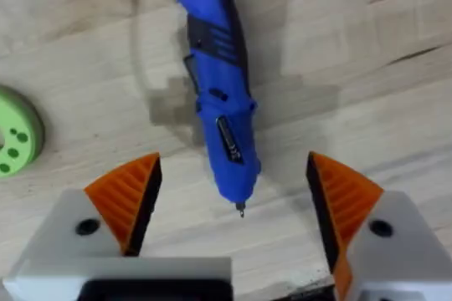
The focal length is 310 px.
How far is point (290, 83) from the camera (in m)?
0.306
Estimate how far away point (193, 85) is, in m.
0.274
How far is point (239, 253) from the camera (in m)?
0.382
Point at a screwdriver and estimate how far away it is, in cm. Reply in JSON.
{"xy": [223, 109], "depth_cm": 26.8}
